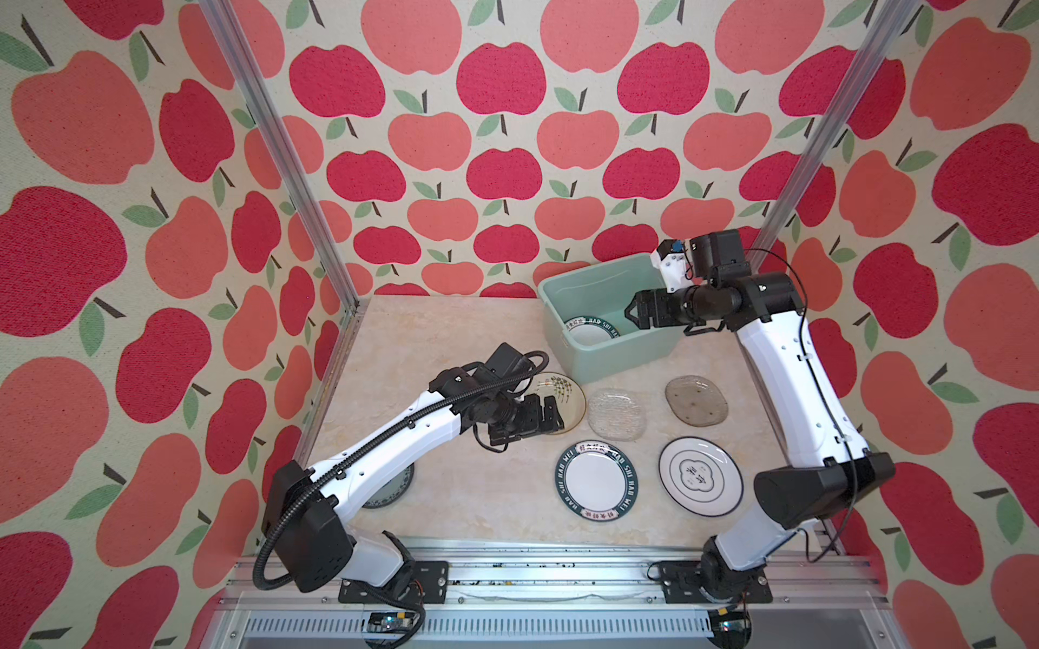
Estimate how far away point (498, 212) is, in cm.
105.0
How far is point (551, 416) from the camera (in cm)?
68.0
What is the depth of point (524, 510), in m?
0.847
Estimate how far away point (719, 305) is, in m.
0.527
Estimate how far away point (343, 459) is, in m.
0.441
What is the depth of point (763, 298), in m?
0.490
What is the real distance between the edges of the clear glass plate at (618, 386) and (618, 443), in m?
0.144
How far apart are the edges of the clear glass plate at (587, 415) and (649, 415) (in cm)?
15.1
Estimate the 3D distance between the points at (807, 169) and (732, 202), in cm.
16.3
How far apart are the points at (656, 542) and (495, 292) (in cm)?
79.4
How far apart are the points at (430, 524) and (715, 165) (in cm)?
104.4
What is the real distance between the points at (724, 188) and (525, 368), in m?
0.757
